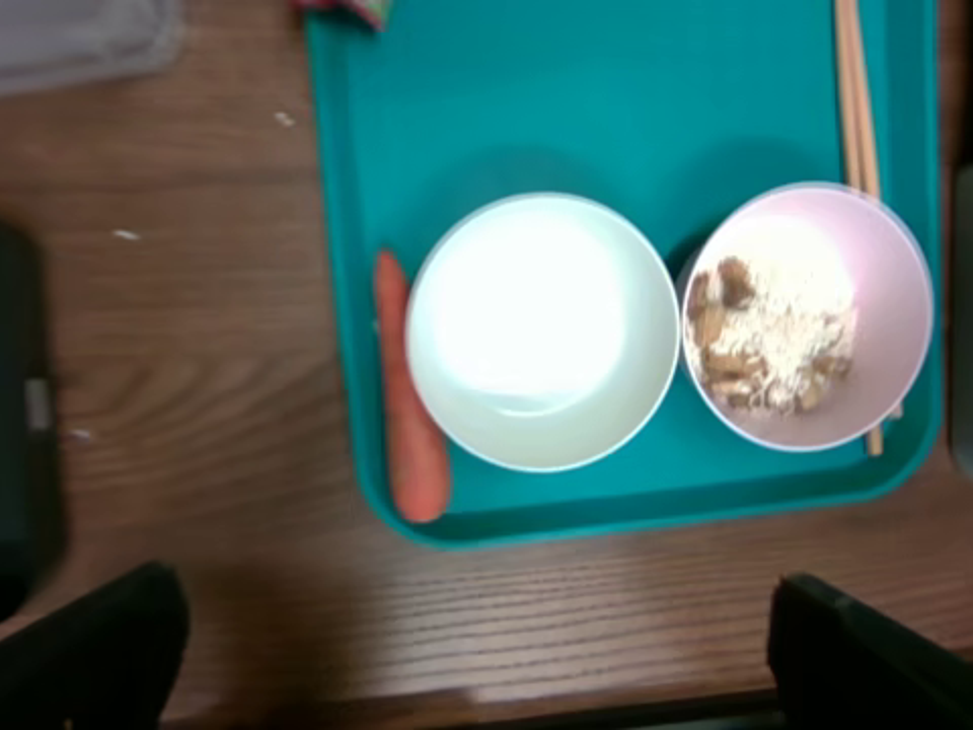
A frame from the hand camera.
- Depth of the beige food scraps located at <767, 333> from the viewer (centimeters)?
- 31.3 cm.
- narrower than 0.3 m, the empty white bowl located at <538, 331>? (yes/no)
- Yes.
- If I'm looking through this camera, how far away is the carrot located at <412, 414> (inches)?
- 12.1 in.
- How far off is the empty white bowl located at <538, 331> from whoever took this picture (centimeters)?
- 32.6 cm.
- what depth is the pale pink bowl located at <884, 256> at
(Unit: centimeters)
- 30.7 cm.
